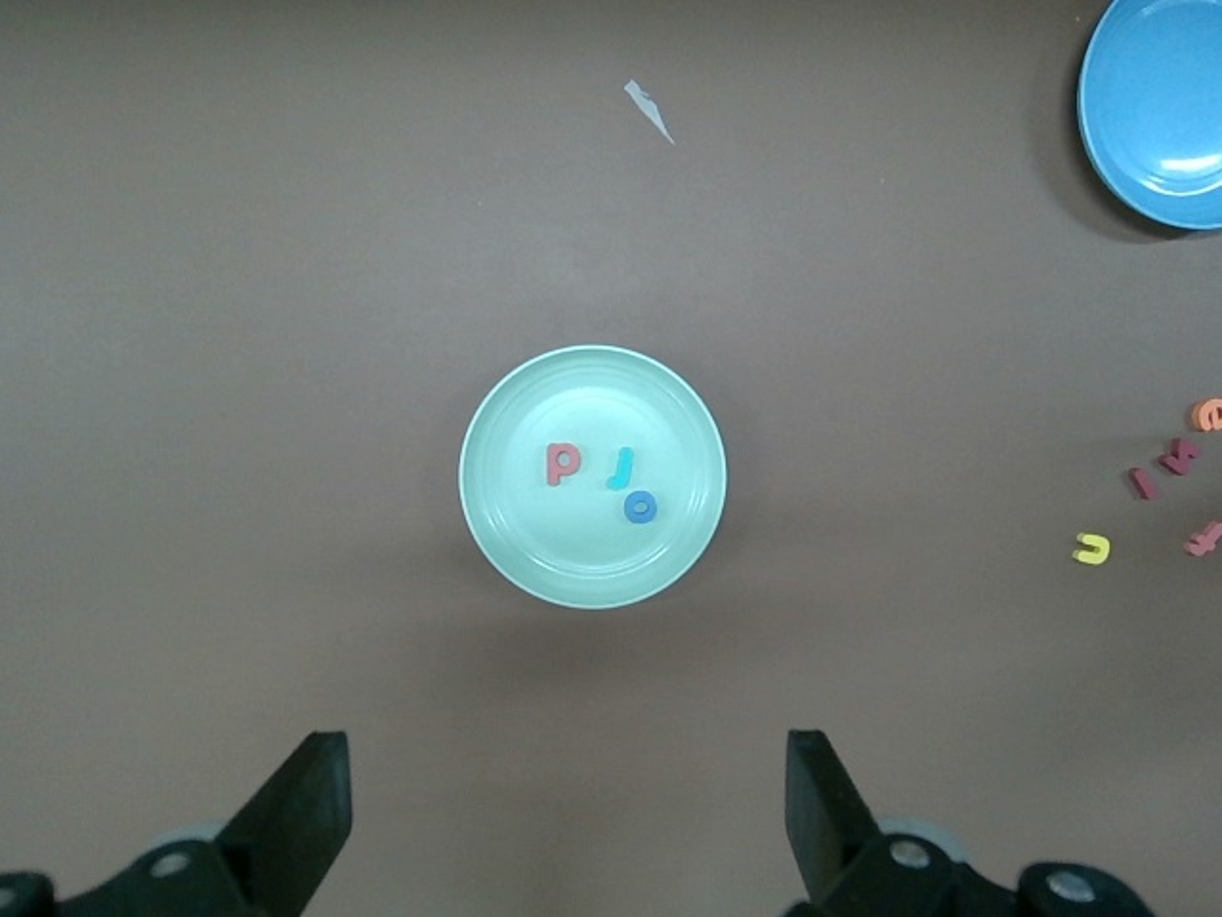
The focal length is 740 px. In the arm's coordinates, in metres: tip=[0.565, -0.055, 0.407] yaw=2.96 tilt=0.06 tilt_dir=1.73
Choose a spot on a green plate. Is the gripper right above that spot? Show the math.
Green plate: pixel (592, 467)
Spot straight below the gripper: (592, 470)
Gap right in the picture ≈ 0.001 m
Gap up in the picture ≈ 0.002 m
Picture right, in the arm's axes = (cos(yaw), sin(yaw)) = (cos(2.96), sin(2.96)) = (-0.984, 0.181)
Picture up, in the arm's axes = (-sin(yaw), cos(yaw)) = (-0.181, -0.984)
Move = gap right × picture right + gap up × picture up = 0.001 × (-0.984, 0.181) + 0.002 × (-0.181, -0.984) = (-0.001, -0.002) m
Target = tip + move = (0.565, -0.055) + (-0.001, -0.002) = (0.564, -0.057) m
Distance to move = √((-0.001)² + (-0.002)²) = 0.002 m
Lined up (within 0.02 m)? 0.002 < 0.02, so yes
